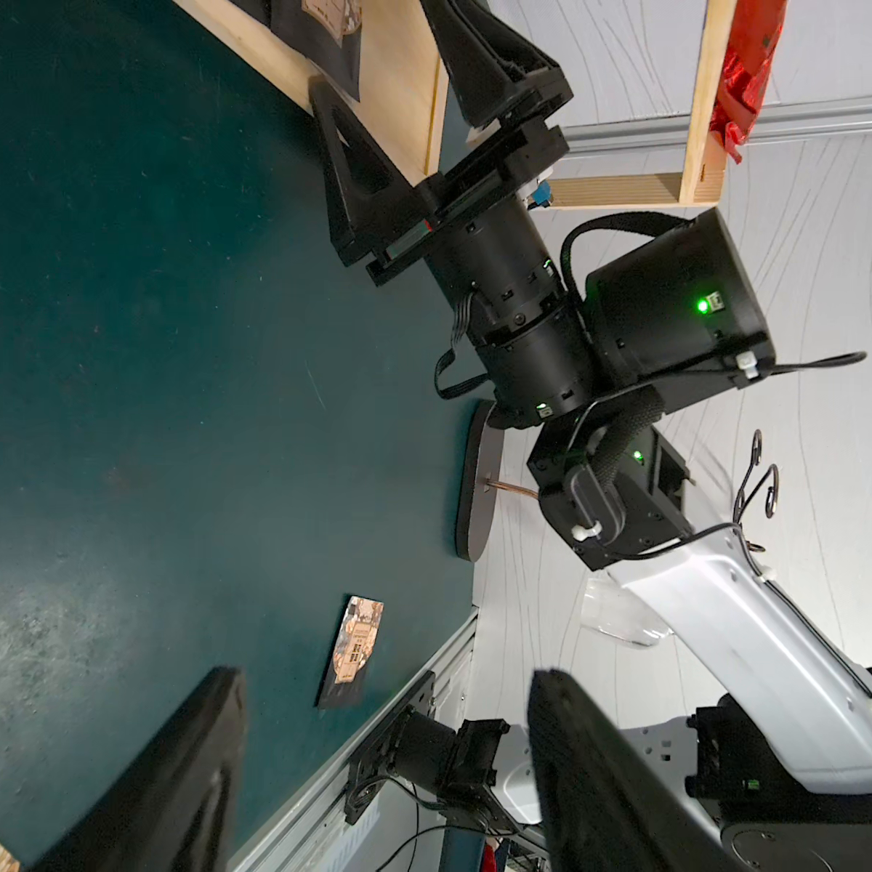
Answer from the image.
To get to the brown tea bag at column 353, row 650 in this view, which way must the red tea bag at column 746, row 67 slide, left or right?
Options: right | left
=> left
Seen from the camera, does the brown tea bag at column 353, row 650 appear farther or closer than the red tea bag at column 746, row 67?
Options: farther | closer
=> farther
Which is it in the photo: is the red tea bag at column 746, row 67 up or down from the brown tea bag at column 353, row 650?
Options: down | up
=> up
